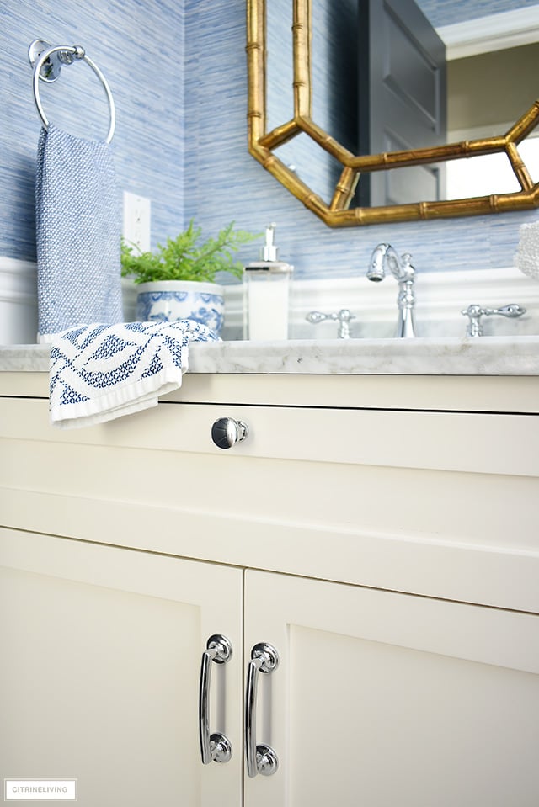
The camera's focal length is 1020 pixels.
**Question:** What's the z-distance of the blue and white ginger jar planter from the camera? Report lengths in m.
**Answer:** 1.7m.

**Question:** What depth would a depth sensor at the camera report for the white light switch plate? Report lengths in m.
**Answer:** 1.8m.

**Question:** distance from camera to the surface at (109, 310)? Report lengths in m.
**Answer:** 1.6m.

**Question:** Please determine how far apart the white light switch plate located at (136, 220) and the white soap dispenser located at (267, 294) are. Report lengths in m.
**Answer:** 0.3m.

**Question:** For the white soap dispenser and the surface at (266, 617), whose distance to the camera is larger?
**Answer:** The white soap dispenser.

**Question:** From the blue and white ginger jar planter located at (181, 302), how far is the chrome towel ring located at (51, 72)? Report lengths in m.
**Answer:** 0.4m.

**Question:** Give the 3D distance separating the surface at (109, 310) and the surface at (509, 436). Report lengths in m.
**Answer:** 0.8m.

**Question:** Verify: the surface at (509, 436) has smaller depth from the camera than the chrome towel ring.
**Answer:** Yes.

